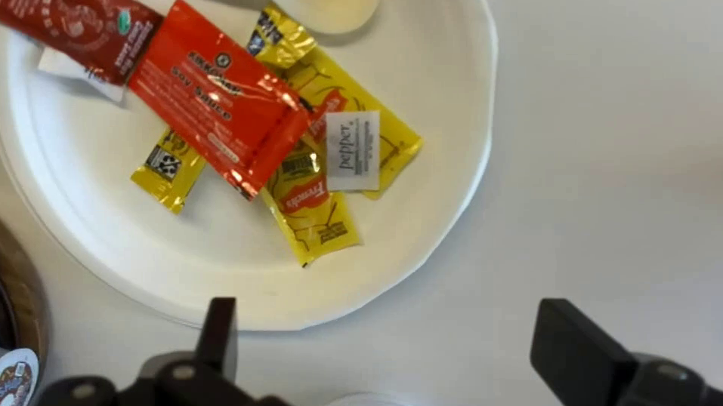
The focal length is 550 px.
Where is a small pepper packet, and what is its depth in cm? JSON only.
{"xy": [353, 149], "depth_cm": 25.9}
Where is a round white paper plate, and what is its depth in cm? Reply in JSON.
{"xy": [442, 80], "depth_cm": 24.5}
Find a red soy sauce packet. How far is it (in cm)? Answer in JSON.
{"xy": [219, 99], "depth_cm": 23.6}
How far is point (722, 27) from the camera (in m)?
0.243
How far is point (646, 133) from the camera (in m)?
0.261
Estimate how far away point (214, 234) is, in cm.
28.2
